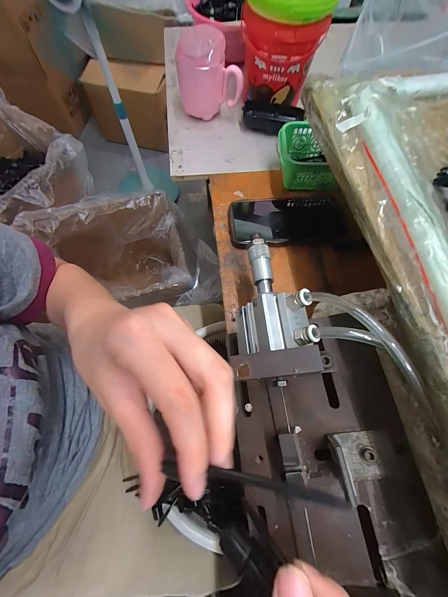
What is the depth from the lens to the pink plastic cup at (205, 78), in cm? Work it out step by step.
Edge pixels: (208, 24), (208, 120)
Real size across the line of sight ≈ 16.5 cm
Size in the image = 120 − 24 = 96 px
Focal length ≈ 230 px
Distance from the camera = focal length × real size ÷ size in the image = 230 × 16.5 ÷ 96 = 39.5 cm
